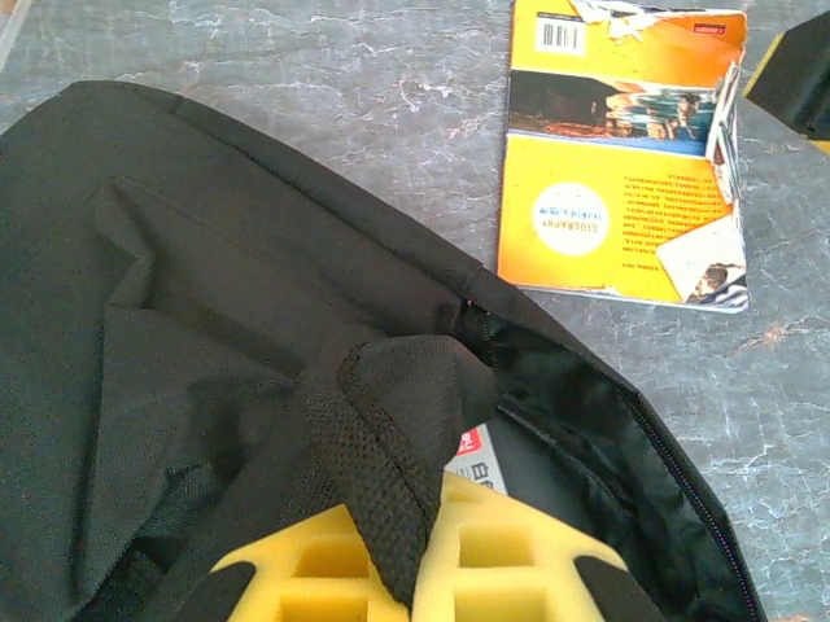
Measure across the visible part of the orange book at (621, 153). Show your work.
True size: about 16.0 cm
Edges: (507, 146), (735, 160)
Size in the image = sqrt((735 - 507)^2 + (160 - 146)^2) = 228 px
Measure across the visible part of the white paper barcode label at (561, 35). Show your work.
True size: about 3.4 cm
Edges: (537, 33), (585, 38)
Size in the image = sqrt((585 - 537)^2 + (38 - 33)^2) = 48 px
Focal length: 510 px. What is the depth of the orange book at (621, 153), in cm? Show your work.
Depth = focal length * true size / size in the image = 510 * 16.0 / 228 = 35.8 cm
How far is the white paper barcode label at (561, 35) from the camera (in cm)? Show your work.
Depth = focal length * true size / size in the image = 510 * 3.4 / 48 = 36.1 cm
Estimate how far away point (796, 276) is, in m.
0.341
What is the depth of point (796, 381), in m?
0.326
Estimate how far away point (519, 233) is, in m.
0.333
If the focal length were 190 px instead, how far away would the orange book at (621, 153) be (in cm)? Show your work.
Depth = focal length * true size / size in the image = 190 * 16.0 / 228 = 13.3 cm
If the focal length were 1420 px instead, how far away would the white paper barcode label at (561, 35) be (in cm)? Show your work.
Depth = focal length * true size / size in the image = 1420 * 3.4 / 48 = 100.6 cm
